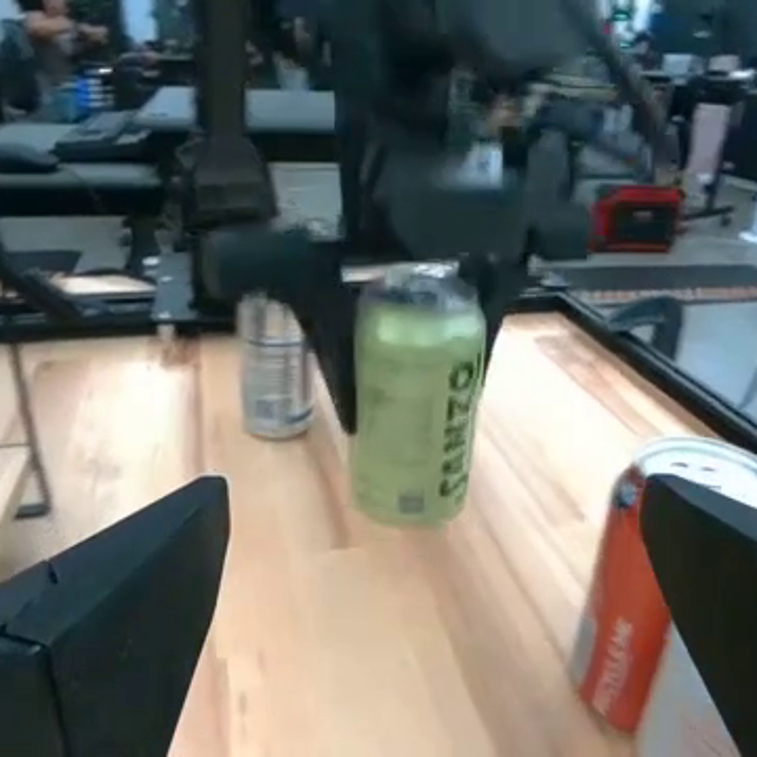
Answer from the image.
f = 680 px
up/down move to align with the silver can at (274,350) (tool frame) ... Down 8.7 cm.
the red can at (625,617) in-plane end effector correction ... Right 8.7 cm; down 12.5 cm.
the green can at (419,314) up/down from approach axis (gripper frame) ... Down 2.5 cm.
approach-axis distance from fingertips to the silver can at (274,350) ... 34.8 cm.
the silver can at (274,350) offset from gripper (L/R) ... Left 8.3 cm.
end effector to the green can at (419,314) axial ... 20.9 cm.
